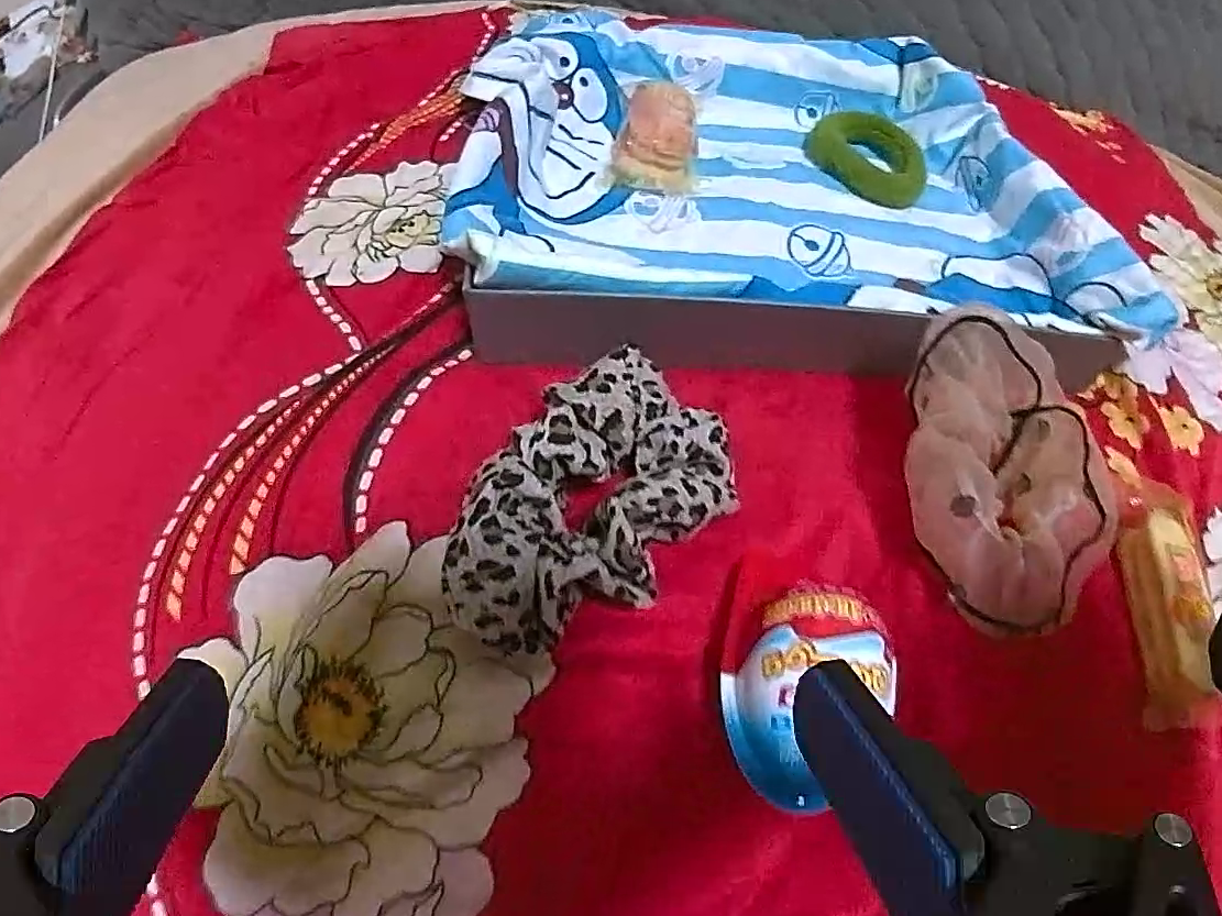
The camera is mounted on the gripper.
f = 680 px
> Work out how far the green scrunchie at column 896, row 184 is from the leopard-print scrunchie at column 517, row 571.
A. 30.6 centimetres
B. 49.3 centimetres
A.
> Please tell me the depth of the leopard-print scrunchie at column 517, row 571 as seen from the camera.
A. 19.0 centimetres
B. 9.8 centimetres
A.
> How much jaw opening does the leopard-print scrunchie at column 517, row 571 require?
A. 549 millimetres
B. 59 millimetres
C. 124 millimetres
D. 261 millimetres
B.
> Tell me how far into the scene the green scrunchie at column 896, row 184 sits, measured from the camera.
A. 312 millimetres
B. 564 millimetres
A.
